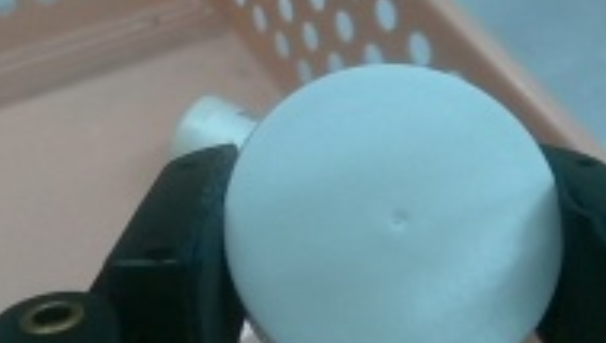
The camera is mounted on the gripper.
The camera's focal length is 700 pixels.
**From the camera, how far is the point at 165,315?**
65 mm

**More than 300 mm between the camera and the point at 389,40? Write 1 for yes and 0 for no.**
0

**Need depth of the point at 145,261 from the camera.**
65 mm

